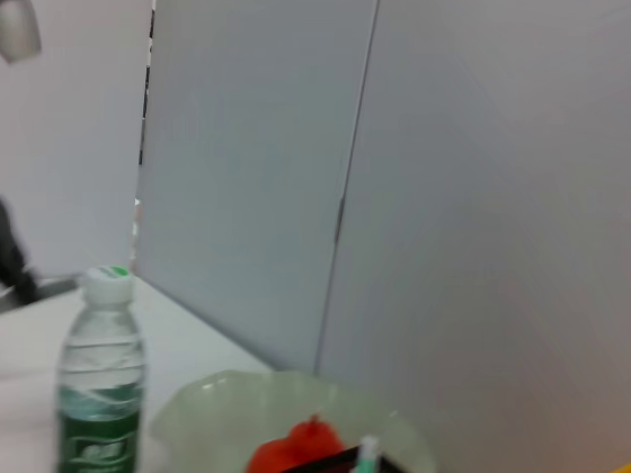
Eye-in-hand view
The photo places the spot at pixel (433,152) at a depth of 59.5 centimeters.
The distance from the spot at pixel (440,331) to the spot at pixel (463,95) is 20.2 centimeters.
From the viewpoint of this photo, the spot at pixel (318,37) is 69.9 centimeters away.
The direct distance between the spot at pixel (433,152) and the spot at pixel (318,37) works out to 19.3 centimeters.
The camera is separated from the spot at pixel (179,367) by 73.2 centimeters.
The distance between the lens and the spot at pixel (612,212) is 48.1 centimeters.
The estimated depth of the spot at pixel (463,95) from the camera is 57.0 centimeters.
